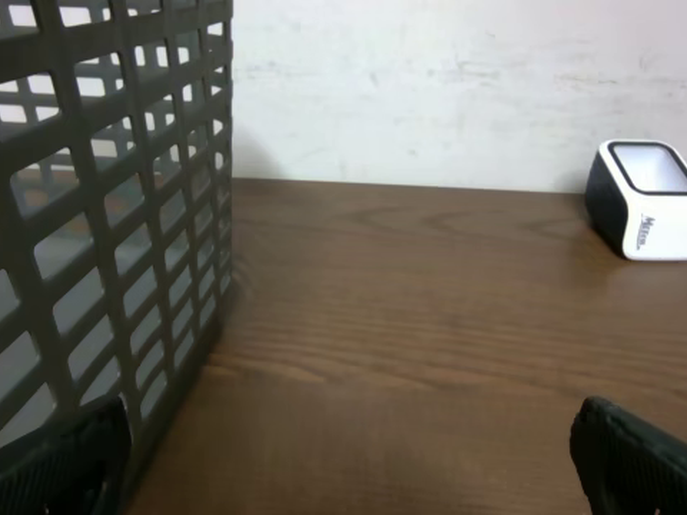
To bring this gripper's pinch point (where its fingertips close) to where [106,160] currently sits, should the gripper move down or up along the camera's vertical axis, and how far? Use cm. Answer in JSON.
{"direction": "up", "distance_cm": 7.0}

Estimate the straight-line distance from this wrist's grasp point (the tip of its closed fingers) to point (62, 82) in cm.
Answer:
12.9

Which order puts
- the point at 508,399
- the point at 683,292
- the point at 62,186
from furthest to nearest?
the point at 683,292
the point at 508,399
the point at 62,186

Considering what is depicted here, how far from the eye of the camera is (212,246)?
0.30 m

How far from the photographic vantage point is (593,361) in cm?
33.9

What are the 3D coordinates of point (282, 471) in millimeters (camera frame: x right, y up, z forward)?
(-34, -121, 263)

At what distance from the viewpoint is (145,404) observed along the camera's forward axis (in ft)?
0.78

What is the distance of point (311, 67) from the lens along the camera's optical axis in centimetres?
54.3

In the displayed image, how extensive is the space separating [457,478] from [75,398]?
199 mm

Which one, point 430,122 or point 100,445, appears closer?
point 100,445

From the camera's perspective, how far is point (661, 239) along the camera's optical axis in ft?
1.44

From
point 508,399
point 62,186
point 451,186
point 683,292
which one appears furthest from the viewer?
point 451,186

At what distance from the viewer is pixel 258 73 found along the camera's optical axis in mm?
552

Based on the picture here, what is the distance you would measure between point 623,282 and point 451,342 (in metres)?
0.20

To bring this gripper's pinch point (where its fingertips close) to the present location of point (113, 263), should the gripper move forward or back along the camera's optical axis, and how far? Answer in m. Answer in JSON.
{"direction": "forward", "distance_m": 0.087}

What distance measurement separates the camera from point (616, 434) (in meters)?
0.08

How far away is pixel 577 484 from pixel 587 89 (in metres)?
0.44

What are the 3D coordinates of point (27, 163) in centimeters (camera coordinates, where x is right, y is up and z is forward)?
(-8.9, 2.7, 13.2)

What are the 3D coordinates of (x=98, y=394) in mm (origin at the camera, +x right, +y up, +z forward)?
(-100, -55, 189)

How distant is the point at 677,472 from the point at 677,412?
0.30 m

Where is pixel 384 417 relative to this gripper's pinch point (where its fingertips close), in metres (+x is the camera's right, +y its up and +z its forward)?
(0.026, -0.068, 0.201)

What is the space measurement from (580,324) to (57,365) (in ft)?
1.19

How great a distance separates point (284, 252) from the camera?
1.519 ft

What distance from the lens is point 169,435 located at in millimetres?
282

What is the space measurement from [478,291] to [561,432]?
0.15 m

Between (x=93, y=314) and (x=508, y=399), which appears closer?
(x=93, y=314)

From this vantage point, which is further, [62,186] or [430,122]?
[430,122]
